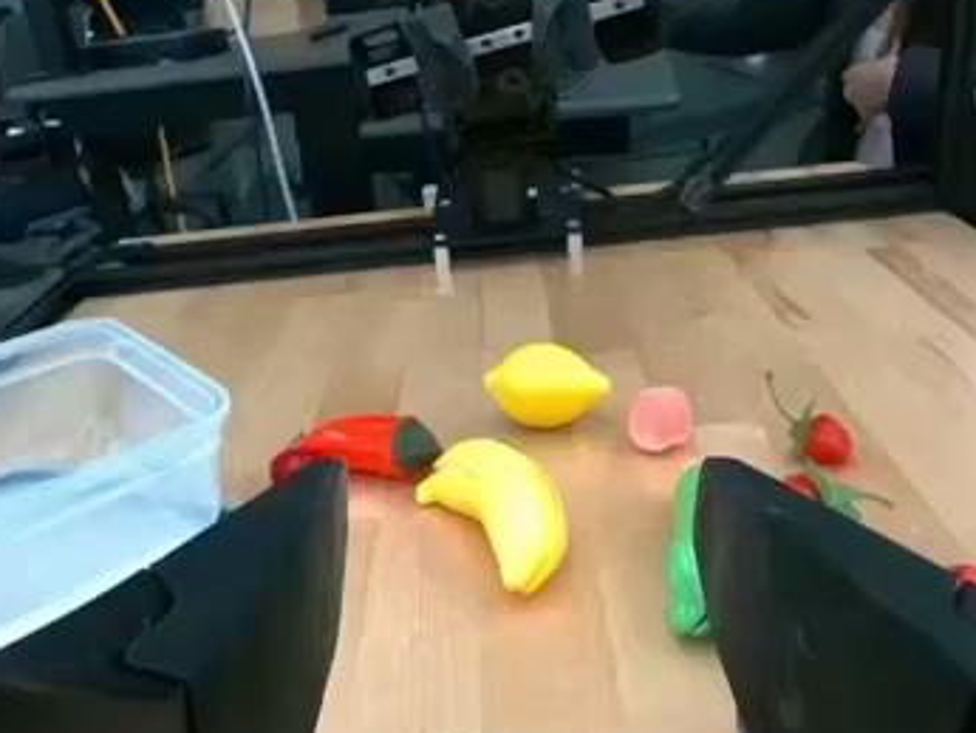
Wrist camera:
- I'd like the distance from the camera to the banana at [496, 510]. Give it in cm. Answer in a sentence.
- It's 37.5 cm away.
